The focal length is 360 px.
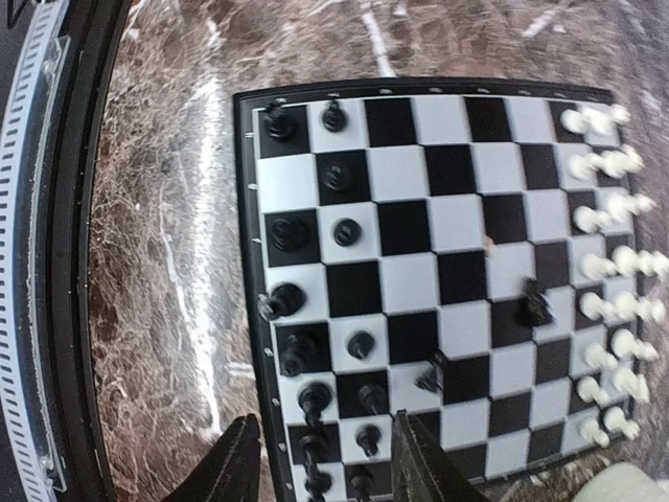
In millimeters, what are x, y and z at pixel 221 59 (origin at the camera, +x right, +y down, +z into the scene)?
(-73, -134, 219)

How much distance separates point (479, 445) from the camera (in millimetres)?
196

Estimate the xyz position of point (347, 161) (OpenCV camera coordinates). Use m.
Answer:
(0.013, -0.051, 0.199)

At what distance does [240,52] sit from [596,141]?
0.848ft

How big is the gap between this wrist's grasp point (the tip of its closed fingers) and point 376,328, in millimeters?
108

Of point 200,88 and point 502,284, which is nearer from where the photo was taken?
point 502,284

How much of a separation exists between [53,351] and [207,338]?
0.463 ft

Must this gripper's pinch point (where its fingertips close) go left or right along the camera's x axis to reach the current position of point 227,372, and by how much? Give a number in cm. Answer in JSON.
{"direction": "left", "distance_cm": 6.3}

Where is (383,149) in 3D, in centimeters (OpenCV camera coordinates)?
(3.3, -5.9, 19.9)

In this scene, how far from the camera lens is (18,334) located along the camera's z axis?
21.7cm

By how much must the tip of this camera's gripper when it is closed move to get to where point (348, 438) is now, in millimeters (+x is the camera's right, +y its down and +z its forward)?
(14, 62, 104)

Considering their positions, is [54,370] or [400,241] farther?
[54,370]

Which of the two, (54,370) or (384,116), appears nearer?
(384,116)

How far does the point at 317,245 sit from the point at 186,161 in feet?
0.343

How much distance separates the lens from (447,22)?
0.216 metres

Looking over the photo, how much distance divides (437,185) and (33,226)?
296 mm

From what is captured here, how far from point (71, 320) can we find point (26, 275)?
58 mm

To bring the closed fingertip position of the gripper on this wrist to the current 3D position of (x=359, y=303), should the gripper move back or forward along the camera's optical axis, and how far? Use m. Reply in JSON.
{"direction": "forward", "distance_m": 0.105}

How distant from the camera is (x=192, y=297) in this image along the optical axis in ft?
0.713

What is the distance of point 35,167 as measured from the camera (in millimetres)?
218

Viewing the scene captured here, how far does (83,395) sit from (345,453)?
7.92 inches

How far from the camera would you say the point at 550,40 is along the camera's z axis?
21.4 cm

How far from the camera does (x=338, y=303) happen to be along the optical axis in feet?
0.651

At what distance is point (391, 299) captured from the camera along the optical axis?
198 mm

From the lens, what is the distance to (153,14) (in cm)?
22.1
